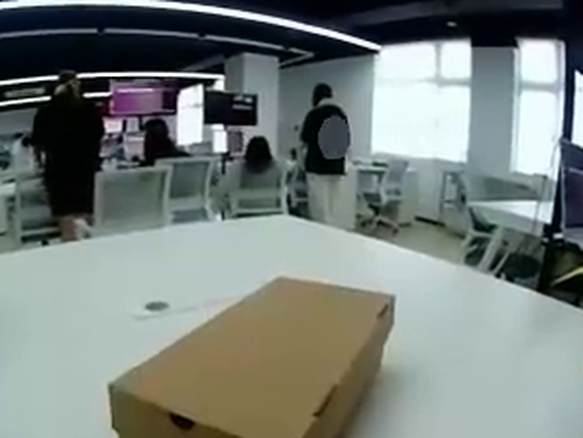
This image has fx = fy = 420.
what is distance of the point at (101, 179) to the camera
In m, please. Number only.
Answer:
2.04
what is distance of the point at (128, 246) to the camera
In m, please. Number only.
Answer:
1.03
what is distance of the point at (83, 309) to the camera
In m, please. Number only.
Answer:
0.62
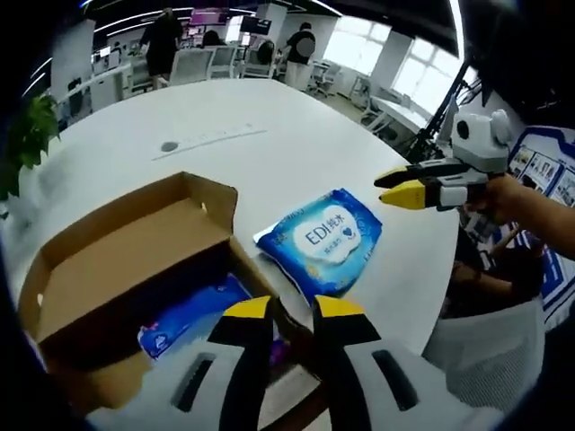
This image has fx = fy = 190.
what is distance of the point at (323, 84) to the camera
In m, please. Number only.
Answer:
3.77
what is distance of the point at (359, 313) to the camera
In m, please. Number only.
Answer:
0.09
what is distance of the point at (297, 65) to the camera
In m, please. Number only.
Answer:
2.69
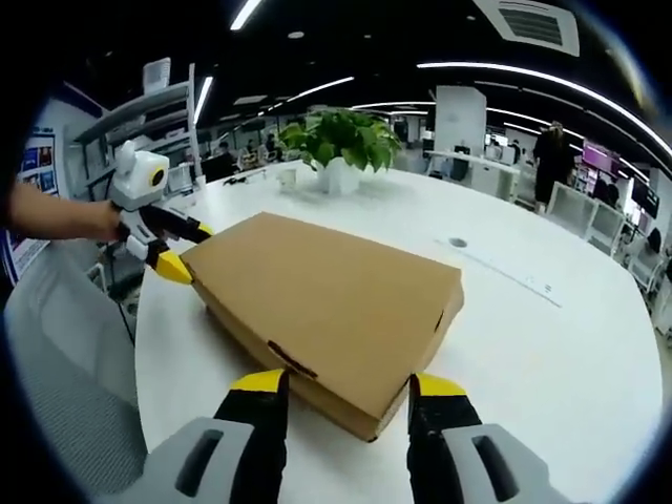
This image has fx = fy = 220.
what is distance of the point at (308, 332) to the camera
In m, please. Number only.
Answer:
0.13
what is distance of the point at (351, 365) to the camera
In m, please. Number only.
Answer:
0.11
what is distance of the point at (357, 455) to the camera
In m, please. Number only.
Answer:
0.13
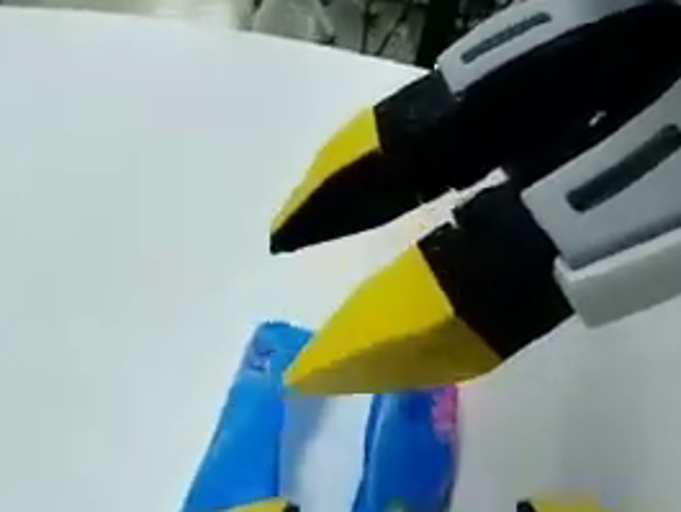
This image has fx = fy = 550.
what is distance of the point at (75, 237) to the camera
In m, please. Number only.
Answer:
0.32
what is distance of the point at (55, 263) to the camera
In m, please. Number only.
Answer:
0.30
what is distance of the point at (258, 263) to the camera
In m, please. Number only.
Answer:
0.32
